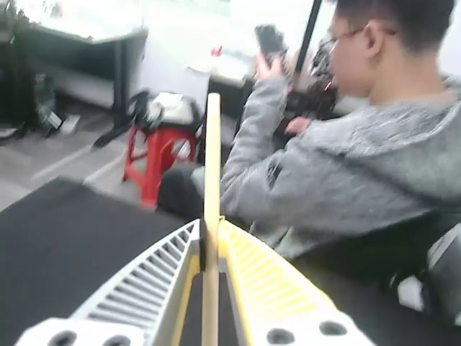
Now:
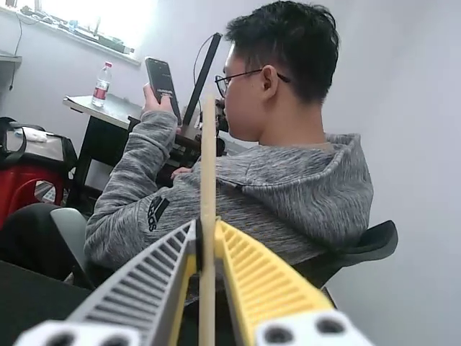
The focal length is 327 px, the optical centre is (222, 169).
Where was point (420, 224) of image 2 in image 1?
out of view
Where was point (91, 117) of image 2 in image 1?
[210, 77]
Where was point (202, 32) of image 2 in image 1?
out of view
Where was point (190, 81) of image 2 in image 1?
[300, 23]
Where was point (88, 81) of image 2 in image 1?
[203, 41]
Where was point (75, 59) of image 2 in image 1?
[190, 22]
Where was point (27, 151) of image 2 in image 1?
[164, 117]
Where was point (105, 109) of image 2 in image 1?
[222, 69]
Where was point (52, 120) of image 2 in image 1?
[178, 82]
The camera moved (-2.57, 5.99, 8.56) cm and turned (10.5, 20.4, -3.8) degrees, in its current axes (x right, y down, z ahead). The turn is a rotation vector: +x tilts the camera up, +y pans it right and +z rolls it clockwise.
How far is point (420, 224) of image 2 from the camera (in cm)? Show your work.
Match in image 1: out of view, so can't triangulate
Depth by eye ≈ 115.4 cm
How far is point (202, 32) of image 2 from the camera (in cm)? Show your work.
Match in image 1: out of view, so can't triangulate
Depth by eye ≈ 181.9 cm
